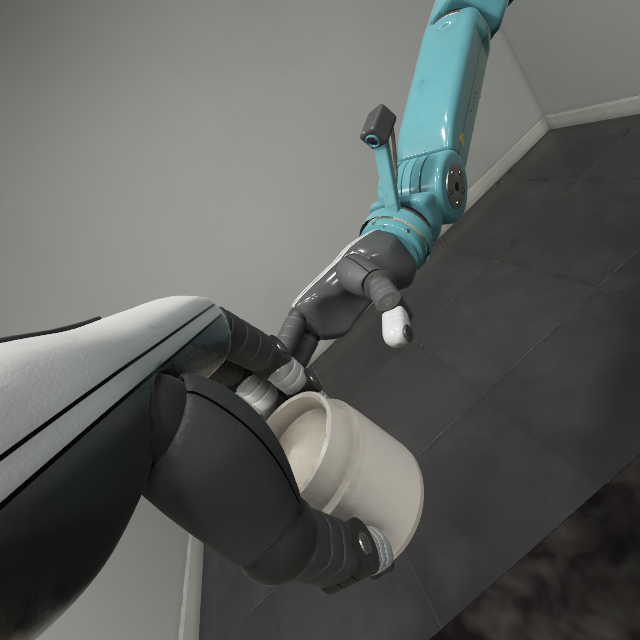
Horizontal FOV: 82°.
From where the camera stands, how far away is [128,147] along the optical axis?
196.0cm

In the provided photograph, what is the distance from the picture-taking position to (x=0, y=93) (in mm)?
1764

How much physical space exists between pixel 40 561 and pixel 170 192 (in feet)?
7.581

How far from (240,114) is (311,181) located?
529 millimetres

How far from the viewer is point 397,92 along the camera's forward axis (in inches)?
86.32

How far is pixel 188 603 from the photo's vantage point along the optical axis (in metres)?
1.772

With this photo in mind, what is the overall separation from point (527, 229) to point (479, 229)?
1.146 feet

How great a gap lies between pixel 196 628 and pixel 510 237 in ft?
8.239

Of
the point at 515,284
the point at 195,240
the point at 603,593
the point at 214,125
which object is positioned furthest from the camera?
the point at 195,240

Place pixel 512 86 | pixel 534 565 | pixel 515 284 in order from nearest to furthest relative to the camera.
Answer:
pixel 534 565 < pixel 515 284 < pixel 512 86

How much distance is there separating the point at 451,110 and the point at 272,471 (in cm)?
36.5

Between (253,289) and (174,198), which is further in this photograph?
(253,289)

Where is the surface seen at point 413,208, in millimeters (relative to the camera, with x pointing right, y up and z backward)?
(80, 96, -315)

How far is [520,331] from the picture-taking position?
1560 millimetres

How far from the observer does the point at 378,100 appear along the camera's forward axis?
2182 mm

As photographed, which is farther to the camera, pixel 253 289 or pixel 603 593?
pixel 253 289

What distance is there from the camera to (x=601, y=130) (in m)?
2.085

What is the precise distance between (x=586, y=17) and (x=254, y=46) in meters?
1.666

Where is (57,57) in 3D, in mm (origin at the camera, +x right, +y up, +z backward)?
(-1266, 1266, -1770)

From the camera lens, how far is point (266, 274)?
2.367 metres

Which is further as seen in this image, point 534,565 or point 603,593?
point 534,565

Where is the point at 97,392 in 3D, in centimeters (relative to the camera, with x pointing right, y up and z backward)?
(-3.9, -1.3, -6.4)

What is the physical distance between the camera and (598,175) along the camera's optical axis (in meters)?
1.859
